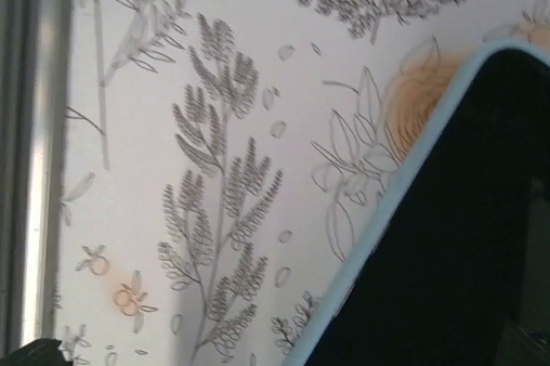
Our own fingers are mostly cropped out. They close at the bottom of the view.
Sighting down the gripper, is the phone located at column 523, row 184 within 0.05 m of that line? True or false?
False.

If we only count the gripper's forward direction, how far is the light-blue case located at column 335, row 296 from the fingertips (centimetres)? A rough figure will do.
About 5 cm.

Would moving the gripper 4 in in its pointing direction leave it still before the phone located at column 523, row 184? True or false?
False.

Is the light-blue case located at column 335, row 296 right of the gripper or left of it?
Right.

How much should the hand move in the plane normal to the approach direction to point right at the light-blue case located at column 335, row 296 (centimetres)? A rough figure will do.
Right by 1 cm / down by 2 cm.

